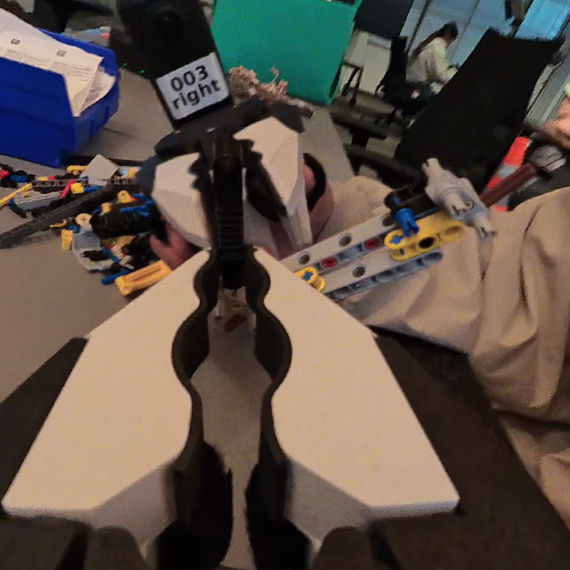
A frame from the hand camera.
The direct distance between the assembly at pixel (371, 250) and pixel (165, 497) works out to 11.4 cm.
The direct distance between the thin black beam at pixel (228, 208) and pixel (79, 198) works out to 33.0 cm.
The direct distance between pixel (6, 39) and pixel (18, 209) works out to 31.6 cm.
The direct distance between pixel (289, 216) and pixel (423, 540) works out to 12.6 cm.
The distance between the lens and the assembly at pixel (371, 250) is 16.1 cm.
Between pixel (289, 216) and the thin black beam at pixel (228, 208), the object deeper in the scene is pixel (289, 216).
